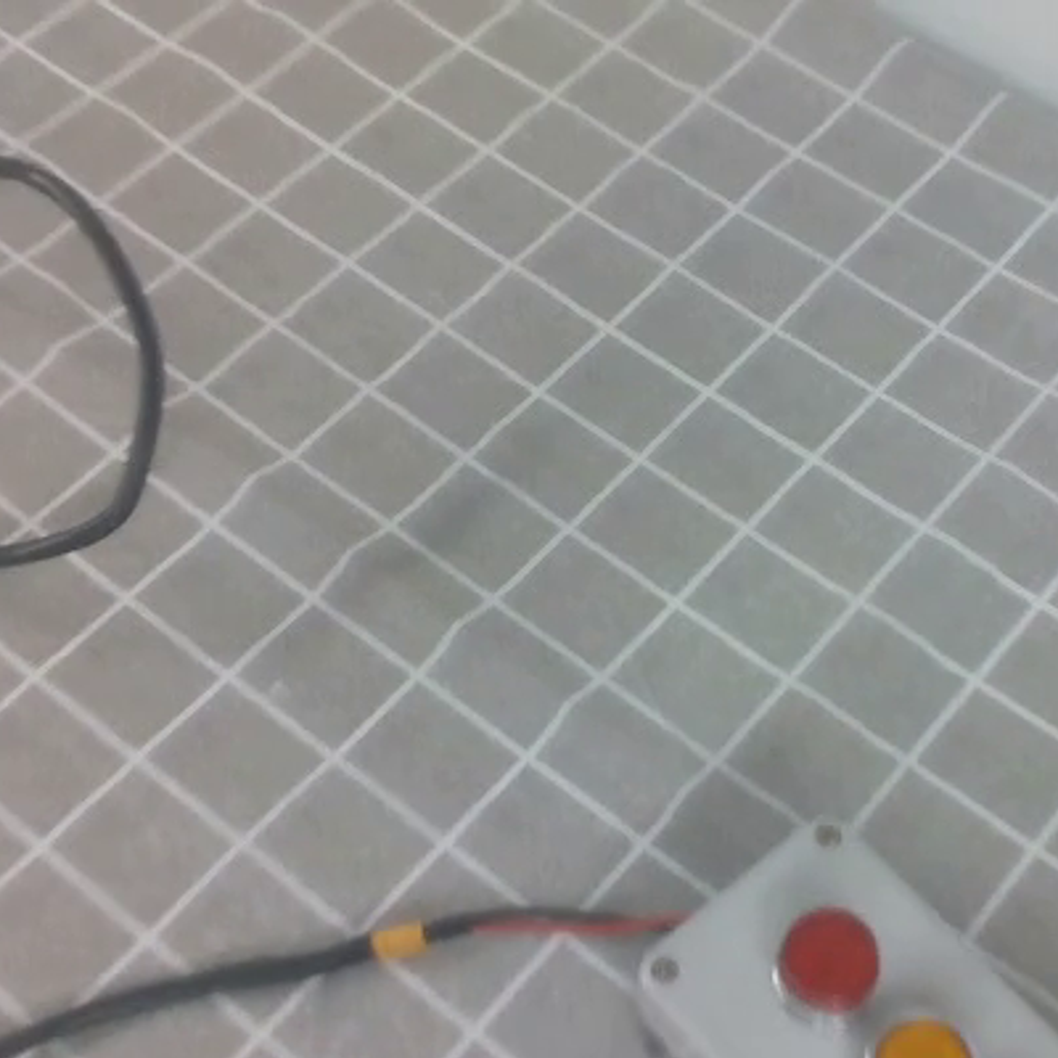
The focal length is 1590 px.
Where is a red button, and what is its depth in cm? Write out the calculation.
Pixel: (826, 964)
Edge pixels: (827, 908), (827, 1011)
Span in the image = 1011 - 908 = 103 px
Real span ≈ 2.7 cm
Distance = focal length × real span / span in the image = 1590 × 2.7 / 103 = 41.7 cm
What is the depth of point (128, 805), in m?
0.517
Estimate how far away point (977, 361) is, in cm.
61.2
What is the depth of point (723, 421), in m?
0.596
